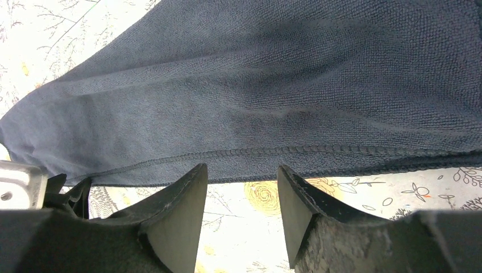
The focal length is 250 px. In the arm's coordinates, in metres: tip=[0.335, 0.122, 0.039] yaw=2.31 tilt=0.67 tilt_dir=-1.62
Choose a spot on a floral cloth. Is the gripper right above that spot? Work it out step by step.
Floral cloth: at (54, 32)
Where the gripper would land: (267, 144)
Gap right in the picture ≈ -0.255 m
Gap up in the picture ≈ 0.075 m
Picture right, in the arm's axes = (cos(yaw), sin(yaw)) = (cos(2.31), sin(2.31)) = (-0.674, 0.739)
Picture up, in the arm's axes = (-sin(yaw), cos(yaw)) = (-0.739, -0.674)
Move = gap right * picture right + gap up * picture up = -0.255 * (-0.674, 0.739) + 0.075 * (-0.739, -0.674) = (0.116, -0.239) m
New position = tip + move = (0.335, 0.122) + (0.116, -0.239) = (0.451, -0.117) m
Length of the move = sqrt(0.116^2 + (-0.239)^2) = 0.266 m
Lined up (within 0.02 m)? 0.266 >= 0.02, so no
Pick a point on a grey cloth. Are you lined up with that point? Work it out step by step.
Grey cloth: at (327, 87)
Where the gripper would land: (267, 144)
Gap right in the picture ≈ 0.037 m
Gap up in the picture ≈ 0.047 m
Picture right, in the arm's axes = (cos(yaw), sin(yaw)) = (cos(2.31), sin(2.31)) = (-0.674, 0.739)
Picture up, in the arm's axes = (-sin(yaw), cos(yaw)) = (-0.739, -0.674)
Move = gap right * picture right + gap up * picture up = 0.037 * (-0.674, 0.739) + 0.047 * (-0.739, -0.674) = (-0.060, -0.004) m
New position = tip + move = (0.335, 0.122) + (-0.060, -0.004) = (0.275, 0.118) m
Length of the move = sqrt((-0.060)^2 + (-0.004)^2) = 0.060 m
Lined up (within 0.02 m)? 0.060 >= 0.02, so no
